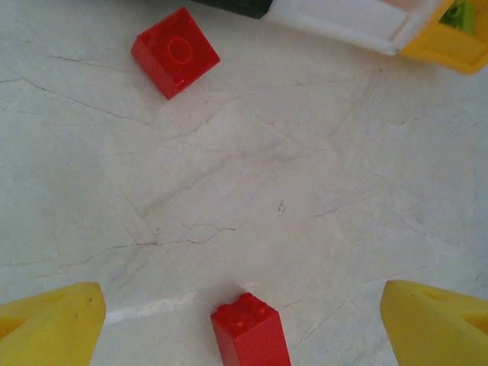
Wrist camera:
The lateral move that lines the hand up with the red lego located at <248, 332> is 4mm to the right.
In the gripper frame, the vertical correction needed to align with the red lego located at <248, 332> is 74mm down.
To be level with the red lego located at <248, 332>, the gripper must still advance 44mm.
